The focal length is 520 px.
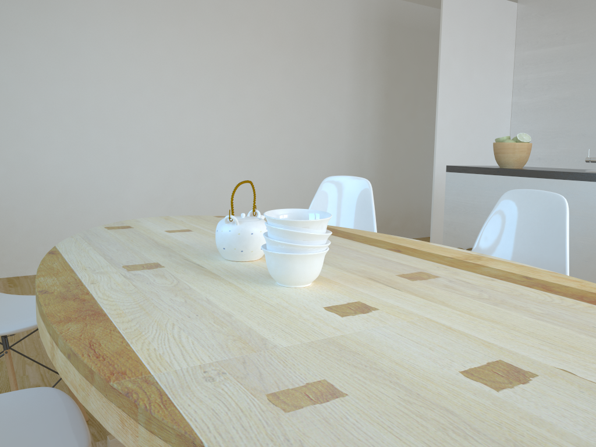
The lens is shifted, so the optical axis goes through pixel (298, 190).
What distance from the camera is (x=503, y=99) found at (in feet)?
15.4

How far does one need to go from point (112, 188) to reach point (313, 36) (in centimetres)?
245

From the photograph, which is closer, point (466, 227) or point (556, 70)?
point (466, 227)

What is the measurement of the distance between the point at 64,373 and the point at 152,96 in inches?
151

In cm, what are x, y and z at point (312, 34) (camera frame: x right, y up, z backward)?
(14, 156, -515)

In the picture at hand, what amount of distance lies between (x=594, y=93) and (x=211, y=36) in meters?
3.24

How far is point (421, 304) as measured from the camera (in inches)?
40.0

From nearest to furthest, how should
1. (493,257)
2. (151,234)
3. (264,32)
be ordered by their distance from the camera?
(493,257) → (151,234) → (264,32)

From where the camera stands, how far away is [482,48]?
4.49 m

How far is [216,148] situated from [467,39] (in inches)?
93.9

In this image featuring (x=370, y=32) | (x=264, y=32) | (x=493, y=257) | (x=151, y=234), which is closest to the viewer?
(x=493, y=257)

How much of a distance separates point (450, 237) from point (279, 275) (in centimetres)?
222

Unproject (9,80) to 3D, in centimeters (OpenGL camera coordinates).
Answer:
(-213, 82, -380)

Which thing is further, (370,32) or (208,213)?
(370,32)

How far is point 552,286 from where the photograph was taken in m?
1.19

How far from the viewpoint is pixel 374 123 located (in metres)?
5.67

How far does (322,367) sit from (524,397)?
259 millimetres

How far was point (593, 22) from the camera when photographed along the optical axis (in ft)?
13.5

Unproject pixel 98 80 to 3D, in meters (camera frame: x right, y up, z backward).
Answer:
(-1.60, 0.89, -4.13)

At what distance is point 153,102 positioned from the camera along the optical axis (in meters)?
4.37

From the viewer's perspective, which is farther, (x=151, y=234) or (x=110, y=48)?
(x=110, y=48)

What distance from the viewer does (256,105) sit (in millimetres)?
4891

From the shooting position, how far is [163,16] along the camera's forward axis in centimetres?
436
